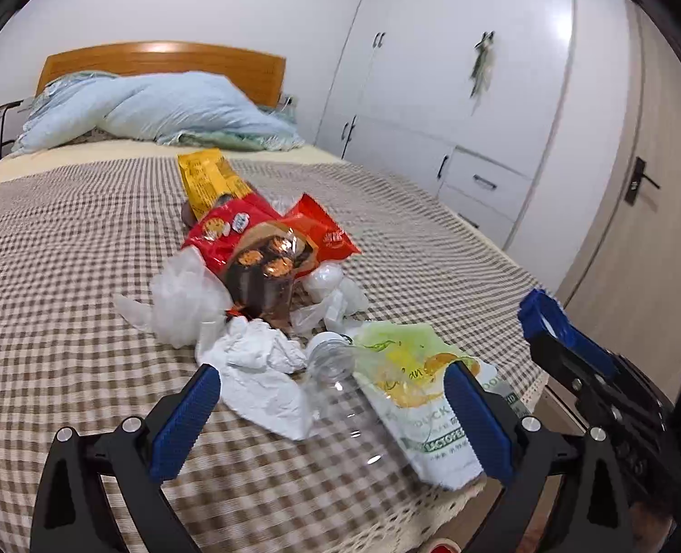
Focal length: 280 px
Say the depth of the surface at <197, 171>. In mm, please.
Its depth is about 290 mm.

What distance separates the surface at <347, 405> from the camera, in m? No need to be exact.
0.18 m or so.

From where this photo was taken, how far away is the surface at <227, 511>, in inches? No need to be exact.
It's about 4 in away.

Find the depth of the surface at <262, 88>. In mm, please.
It's roughly 1578 mm from the lens.

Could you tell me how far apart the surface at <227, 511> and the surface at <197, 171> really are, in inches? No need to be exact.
Roughly 13 in in a straight line.

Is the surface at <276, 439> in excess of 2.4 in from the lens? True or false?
true

